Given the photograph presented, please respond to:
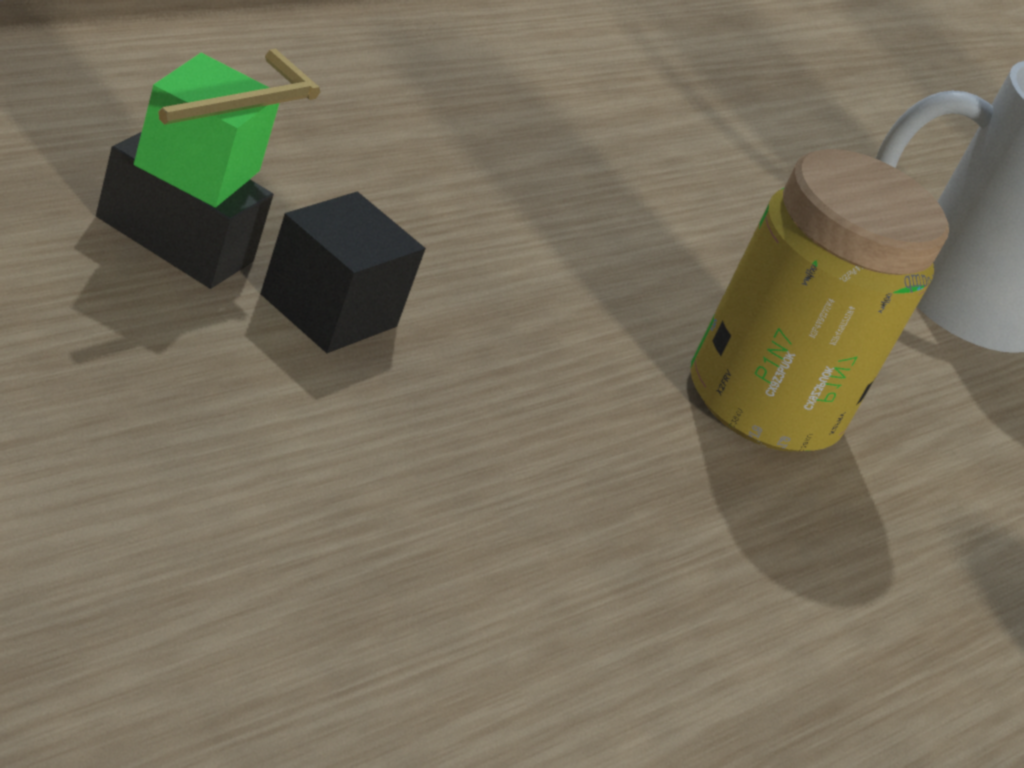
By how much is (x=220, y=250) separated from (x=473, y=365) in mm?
105

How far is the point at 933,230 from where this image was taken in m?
0.681

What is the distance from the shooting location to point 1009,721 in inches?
25.45

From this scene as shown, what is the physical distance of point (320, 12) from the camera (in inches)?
34.76

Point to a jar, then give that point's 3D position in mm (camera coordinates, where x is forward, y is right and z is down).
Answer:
(818, 300), at (679, 112, -31)

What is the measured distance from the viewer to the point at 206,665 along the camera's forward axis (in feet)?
1.796

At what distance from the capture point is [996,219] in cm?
81.1

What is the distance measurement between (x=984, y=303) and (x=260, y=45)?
346 mm

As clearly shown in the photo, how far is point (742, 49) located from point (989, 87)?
169 mm

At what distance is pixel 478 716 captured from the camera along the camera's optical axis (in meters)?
0.567

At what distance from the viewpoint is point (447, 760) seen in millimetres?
549

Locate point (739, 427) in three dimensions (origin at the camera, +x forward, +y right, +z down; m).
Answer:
(0.718, 0.088, 0.017)

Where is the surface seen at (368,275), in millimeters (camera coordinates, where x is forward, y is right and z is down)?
(668, -52, -39)

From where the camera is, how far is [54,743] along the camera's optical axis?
0.508 metres

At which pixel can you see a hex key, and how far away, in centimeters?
[248,98], 65.9 centimeters

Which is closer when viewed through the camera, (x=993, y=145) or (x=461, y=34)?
(x=993, y=145)

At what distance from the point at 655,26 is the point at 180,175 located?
15.60 inches

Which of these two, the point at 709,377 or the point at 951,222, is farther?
the point at 951,222

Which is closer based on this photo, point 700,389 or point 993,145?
point 700,389
